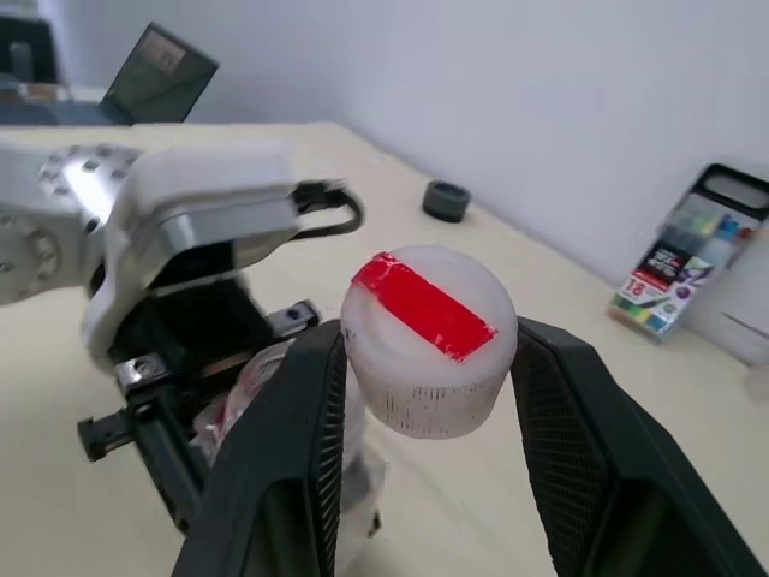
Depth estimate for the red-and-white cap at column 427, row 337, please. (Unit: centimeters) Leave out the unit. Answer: 9
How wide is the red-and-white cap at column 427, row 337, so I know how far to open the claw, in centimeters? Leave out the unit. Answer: 3
